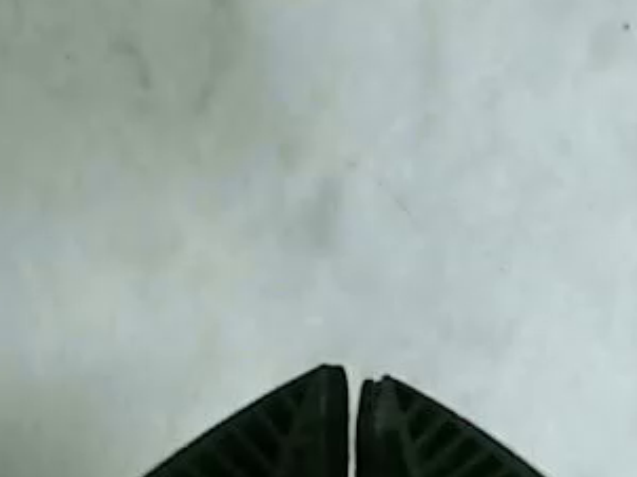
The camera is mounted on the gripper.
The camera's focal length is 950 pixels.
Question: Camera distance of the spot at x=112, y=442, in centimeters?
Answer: 18.5 centimeters

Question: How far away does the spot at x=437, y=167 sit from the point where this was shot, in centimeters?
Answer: 17.7 centimeters

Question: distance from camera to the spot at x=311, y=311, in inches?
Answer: 7.1 inches

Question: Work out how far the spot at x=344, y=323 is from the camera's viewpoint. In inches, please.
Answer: 7.1 inches

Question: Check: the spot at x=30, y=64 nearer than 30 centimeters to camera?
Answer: yes

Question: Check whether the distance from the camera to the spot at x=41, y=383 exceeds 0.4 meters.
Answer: no

